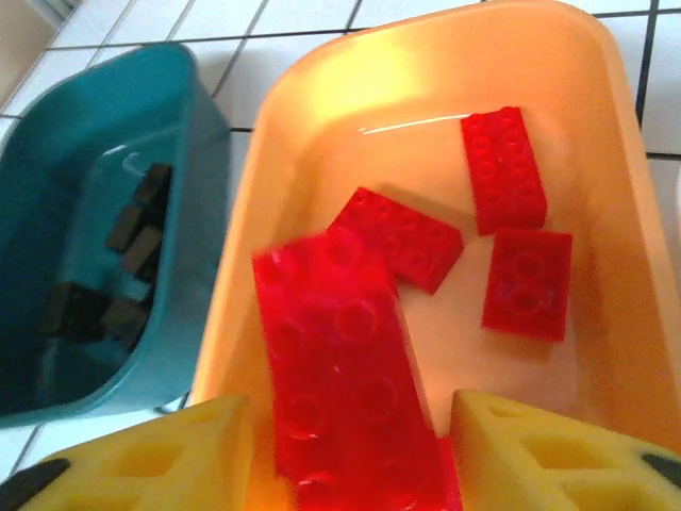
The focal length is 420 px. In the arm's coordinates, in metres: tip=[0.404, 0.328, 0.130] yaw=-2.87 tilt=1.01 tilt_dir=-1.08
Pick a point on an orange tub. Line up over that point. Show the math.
Orange tub: pixel (628, 277)
Spot straight below the gripper: (430, 452)
Gap right in the picture ≈ 0.081 m
Gap up in the picture ≈ 0.048 m
Picture right, in the arm's axes = (cos(yaw), sin(yaw)) = (cos(-2.87), sin(-2.87)) = (-0.963, -0.268)
Picture up, in the arm's axes = (-sin(yaw), cos(yaw)) = (0.268, -0.963)
Move = gap right × picture right + gap up × picture up = 0.081 × (-0.963, -0.268) + 0.048 × (0.268, -0.963) = (-0.065, -0.068) m
New position = tip + move = (0.404, 0.328) + (-0.065, -0.068) = (0.339, 0.260) m
Length of the move = √((-0.065)² + (-0.068)²) = 0.094 m
Lined up to begin with (within 0.02 m)? 0.094 ≥ 0.02, so no
